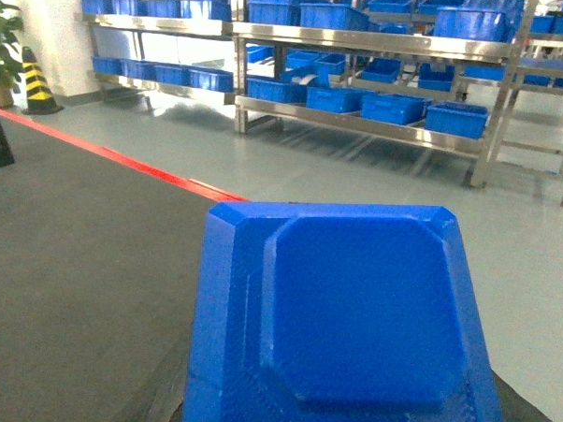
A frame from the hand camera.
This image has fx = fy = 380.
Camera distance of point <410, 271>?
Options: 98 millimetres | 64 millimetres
64 millimetres
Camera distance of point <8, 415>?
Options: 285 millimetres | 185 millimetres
285 millimetres
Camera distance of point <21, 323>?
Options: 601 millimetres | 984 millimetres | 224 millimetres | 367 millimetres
367 millimetres
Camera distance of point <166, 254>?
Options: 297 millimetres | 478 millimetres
478 millimetres
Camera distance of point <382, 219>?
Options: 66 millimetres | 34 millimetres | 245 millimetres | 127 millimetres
66 millimetres
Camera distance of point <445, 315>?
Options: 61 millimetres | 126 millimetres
61 millimetres
